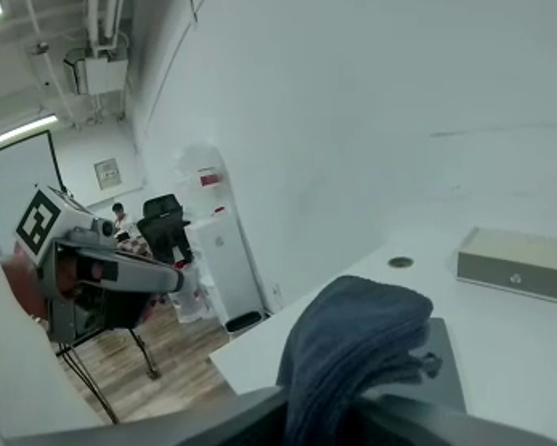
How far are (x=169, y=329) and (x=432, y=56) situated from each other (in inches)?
88.63

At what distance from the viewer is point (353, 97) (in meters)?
0.673

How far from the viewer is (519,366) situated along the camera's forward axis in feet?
0.614

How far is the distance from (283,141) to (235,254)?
780 millimetres

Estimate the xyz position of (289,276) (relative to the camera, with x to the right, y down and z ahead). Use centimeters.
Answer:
(5.5, 27.7, 124.0)

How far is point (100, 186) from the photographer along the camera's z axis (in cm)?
374.9

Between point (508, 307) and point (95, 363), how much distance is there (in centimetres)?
249.2

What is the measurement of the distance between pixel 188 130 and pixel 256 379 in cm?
183.5

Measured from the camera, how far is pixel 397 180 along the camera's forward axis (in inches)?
24.87

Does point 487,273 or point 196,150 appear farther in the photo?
point 196,150

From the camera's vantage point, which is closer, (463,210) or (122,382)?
(463,210)

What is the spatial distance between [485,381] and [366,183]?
0.612m

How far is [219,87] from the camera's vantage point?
1273 mm

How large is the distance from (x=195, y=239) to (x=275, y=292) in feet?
1.891

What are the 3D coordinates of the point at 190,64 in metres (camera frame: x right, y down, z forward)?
(-0.588, -1.037, 1.486)

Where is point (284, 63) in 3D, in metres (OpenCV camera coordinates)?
(0.010, -0.594, 0.854)

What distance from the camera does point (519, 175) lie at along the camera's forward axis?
0.371 meters

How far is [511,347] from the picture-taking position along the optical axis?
8.70 inches

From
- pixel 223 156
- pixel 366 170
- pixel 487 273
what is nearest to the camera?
pixel 487 273

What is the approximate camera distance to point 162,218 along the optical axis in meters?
1.982

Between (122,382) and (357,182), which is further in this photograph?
(122,382)

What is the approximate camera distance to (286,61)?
0.844 m

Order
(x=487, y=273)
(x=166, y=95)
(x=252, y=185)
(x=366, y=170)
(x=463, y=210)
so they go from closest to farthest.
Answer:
1. (x=487, y=273)
2. (x=463, y=210)
3. (x=366, y=170)
4. (x=252, y=185)
5. (x=166, y=95)
